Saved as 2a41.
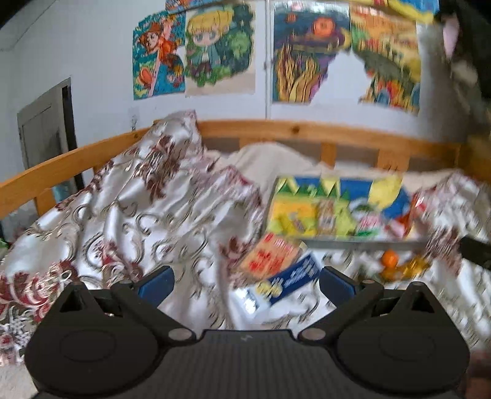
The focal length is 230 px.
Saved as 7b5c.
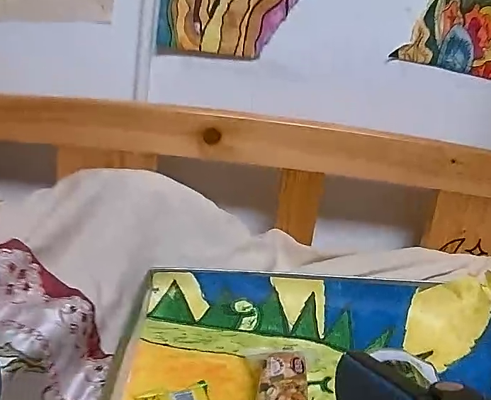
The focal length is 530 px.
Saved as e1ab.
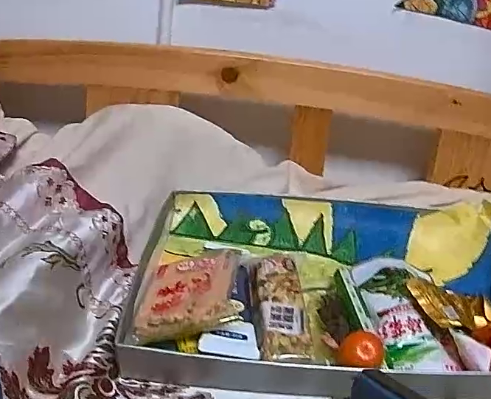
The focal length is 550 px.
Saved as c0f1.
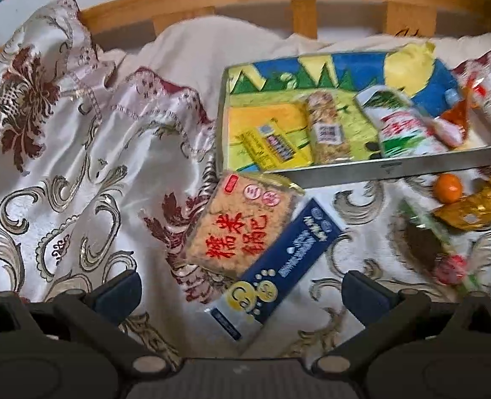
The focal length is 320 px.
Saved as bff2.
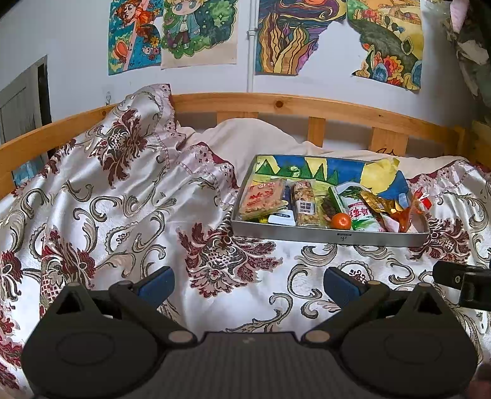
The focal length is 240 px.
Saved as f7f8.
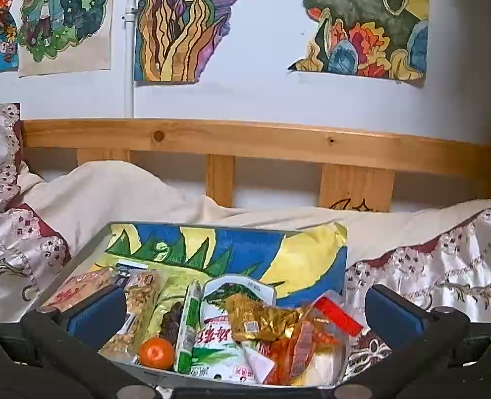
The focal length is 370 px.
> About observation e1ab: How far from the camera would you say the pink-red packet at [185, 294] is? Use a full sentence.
The pink-red packet at [185, 294] is at a depth of 42.1 cm.
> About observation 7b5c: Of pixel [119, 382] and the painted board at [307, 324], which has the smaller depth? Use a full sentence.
Of pixel [119, 382] and the painted board at [307, 324], the lower depth value goes to pixel [119, 382].
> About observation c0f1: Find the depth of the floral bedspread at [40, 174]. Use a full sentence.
The camera's distance to the floral bedspread at [40, 174] comes out to 31.8 cm.
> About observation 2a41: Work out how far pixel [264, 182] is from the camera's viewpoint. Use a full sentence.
Pixel [264, 182] has a depth from the camera of 60.9 cm.
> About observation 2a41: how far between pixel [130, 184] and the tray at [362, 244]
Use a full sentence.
The 3D distance between pixel [130, 184] and the tray at [362, 244] comes to 44.7 cm.
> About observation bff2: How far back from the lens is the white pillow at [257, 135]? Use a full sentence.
The distance between the lens and the white pillow at [257, 135] is 58.9 cm.
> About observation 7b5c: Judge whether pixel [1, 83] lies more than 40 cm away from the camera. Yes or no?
yes
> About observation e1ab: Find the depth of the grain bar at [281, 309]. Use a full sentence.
From where the picture was taken, the grain bar at [281, 309] is about 42.6 cm away.
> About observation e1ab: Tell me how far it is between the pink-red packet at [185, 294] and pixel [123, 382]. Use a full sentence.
A straight line from the pink-red packet at [185, 294] to pixel [123, 382] would be 8.4 cm long.
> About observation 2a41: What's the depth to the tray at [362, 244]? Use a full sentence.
From where the picture was taken, the tray at [362, 244] is about 39.0 cm away.
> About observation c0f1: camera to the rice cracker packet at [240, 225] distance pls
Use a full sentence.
The image puts the rice cracker packet at [240, 225] at a depth of 27.6 cm.
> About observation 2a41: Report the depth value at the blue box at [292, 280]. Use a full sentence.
Measured from the camera, the blue box at [292, 280] is 33.3 cm away.
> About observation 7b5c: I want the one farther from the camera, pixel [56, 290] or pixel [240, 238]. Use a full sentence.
Of pixel [56, 290] and pixel [240, 238], the more distant from the viewpoint is pixel [240, 238].
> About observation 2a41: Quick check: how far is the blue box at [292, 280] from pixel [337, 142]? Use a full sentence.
Pixel [337, 142] lies at a distance from the blue box at [292, 280] of about 48.5 cm.
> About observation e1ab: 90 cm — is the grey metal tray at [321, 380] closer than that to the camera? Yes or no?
yes
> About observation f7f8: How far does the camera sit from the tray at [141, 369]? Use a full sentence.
The tray at [141, 369] has a depth from the camera of 31.1 cm.
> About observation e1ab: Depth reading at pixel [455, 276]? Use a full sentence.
The estimated depth of pixel [455, 276] from the camera is 53.1 cm.
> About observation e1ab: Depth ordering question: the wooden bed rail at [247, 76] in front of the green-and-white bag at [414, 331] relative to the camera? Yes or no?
no
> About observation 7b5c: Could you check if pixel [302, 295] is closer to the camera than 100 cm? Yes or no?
yes
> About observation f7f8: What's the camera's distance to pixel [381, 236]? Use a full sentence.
By my estimate, pixel [381, 236] is 48.3 cm from the camera.
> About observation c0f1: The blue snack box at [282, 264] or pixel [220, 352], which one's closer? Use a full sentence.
In the comparison between pixel [220, 352] and the blue snack box at [282, 264], the closer to the camera is pixel [220, 352].
